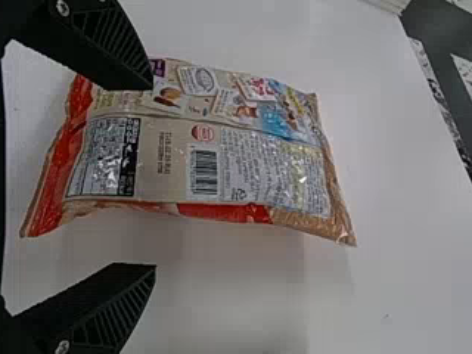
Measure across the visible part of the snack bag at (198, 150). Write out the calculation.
Actual size ≈ 20.6 cm
Opposite edges: (51, 146), (330, 154)
Apparent size = √((330 - 51)² + (154 - 146)²) = 279 px
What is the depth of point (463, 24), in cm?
294.2
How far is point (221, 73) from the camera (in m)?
0.28
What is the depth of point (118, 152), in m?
0.19
